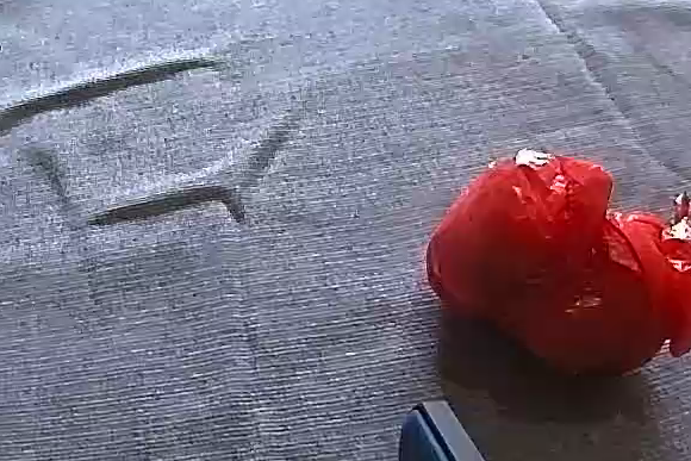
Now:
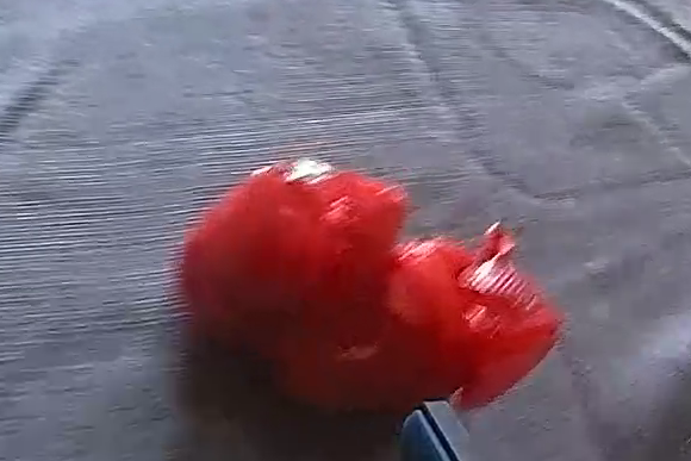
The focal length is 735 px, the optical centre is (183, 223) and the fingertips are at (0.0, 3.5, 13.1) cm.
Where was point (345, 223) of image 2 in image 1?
[566, 194]
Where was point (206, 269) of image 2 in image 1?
[451, 257]
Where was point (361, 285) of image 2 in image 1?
[583, 249]
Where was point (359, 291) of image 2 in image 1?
[581, 255]
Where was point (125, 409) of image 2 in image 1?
[388, 387]
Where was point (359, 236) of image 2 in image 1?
[578, 205]
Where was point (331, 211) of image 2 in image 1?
[554, 185]
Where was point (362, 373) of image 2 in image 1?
[589, 332]
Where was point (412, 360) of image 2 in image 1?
[628, 316]
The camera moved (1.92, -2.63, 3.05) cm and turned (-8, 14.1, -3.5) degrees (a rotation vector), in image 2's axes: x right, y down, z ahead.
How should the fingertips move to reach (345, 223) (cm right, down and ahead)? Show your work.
In image 1: (566, 194)
Lens distortion: large, but it has little effect on this depth
With the camera's turn undone = (566, 194) rotated by (8, -14.1, 3.5) degrees = (365, 113)
Shift in y = 113 - 223 = -110 px
Pixels from centre = 113 - 223 = -110 px
Depth = (focal length · move down - pixels from centre · move ahead) / shift = (735 · (-2.63) - (-110) · 3.05) / (-110) = (-1933.05 - (-335.5)) / (-110) = -1597.55 / (-110) = 14.5 cm
Right of the camera = (x - centre x) · depth / focal length = (345 - 183) · 14.5 / 735 = 3.2 cm
Down from the camera = (y - centre y) · depth / focal length = (223 - 223) · 14.5 / 735 = 0.0 cm
From the fingertips = (right, down, depth) - fingertips = (3.2, 0.0, 14.5) - (0.0, 3.5, 13.1) = (3.2, -3.5, 1.4) cm
Between the fingers? no
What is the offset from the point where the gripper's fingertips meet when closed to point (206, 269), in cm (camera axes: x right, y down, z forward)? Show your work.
In image 1: (451, 257)
Lens distortion: small
With the camera's turn undone = (451, 257) rotated by (8, -14.1, 3.5) degrees = (260, 165)
Shift in y = 165 - 269 = -104 px
Pixels from centre = 165 - 223 = -58 px
Depth = (focal length · move down - pixels from centre · move ahead) / shift = (735 · (-2.63) - (-58) · 3.05) / (-104) = (-1933.05 - (-176.9)) / (-104) = -1756.15 / (-104) = 16.9 cm
Right of the camera = (x - centre x) · depth / focal length = (206 - 183) · 16.9 / 735 = 0.5 cm
Down from the camera = (y - centre y) · depth / focal length = (269 - 223) · 16.9 / 735 = 1.1 cm
From the fingertips = (right, down, depth) - fingertips = (0.5, 1.1, 16.9) - (0.0, 3.5, 13.1) = (0.5, -2.4, 3.8) cm
Between the fingers? no
